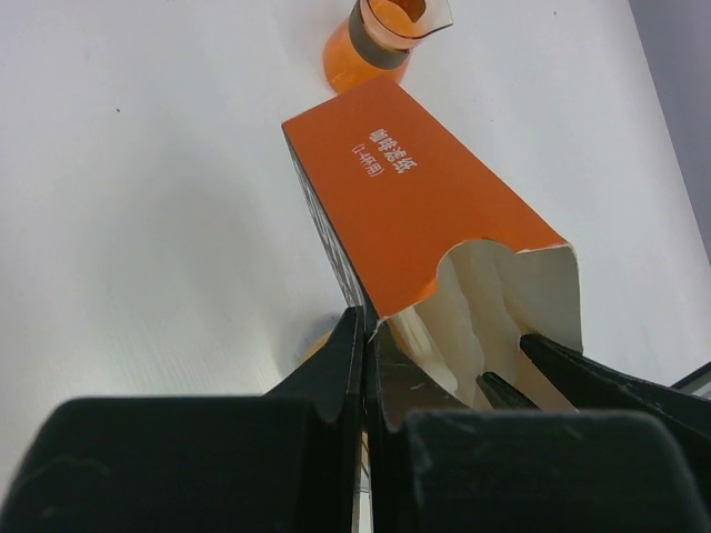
Q: camera to pixel (113, 28) distance pls
Use a full sentence.
A: The camera's distance to pixel (113, 28) comes out to 40.8 centimetres.
Q: How far from the camera would you say the orange carton at (411, 200) is? Use a full sentence.
A: Relative to the camera, the orange carton at (411, 200) sits at a depth of 14.5 centimetres.
Q: Find the difference in distance from the camera, pixel (637, 63) versus pixel (257, 441). Use a full sentence.
A: Relative to the camera, pixel (637, 63) is deeper than pixel (257, 441) by 56.2 centimetres.
Q: ok so pixel (153, 386) and pixel (353, 242), which one is further away from the camera in this shot
Use a full sentence.
A: Of the two, pixel (153, 386) and pixel (353, 242), the farther is pixel (153, 386).
Q: The orange carton at (411, 200) is how far from pixel (153, 386)? Use a full sentence.
A: The vector from pixel (153, 386) to the orange carton at (411, 200) has a length of 36.7 centimetres.
Q: Could you check which is nearer to the camera, pixel (576, 174) or pixel (157, 229)? Use a full sentence.
A: Between pixel (157, 229) and pixel (576, 174), the nearer to the camera turns out to be pixel (157, 229).
Q: Based on this photo, what's the distance between pixel (353, 242) and pixel (576, 174)? Use a full sentence.
A: The segment joining pixel (353, 242) and pixel (576, 174) has a length of 51.8 centimetres.
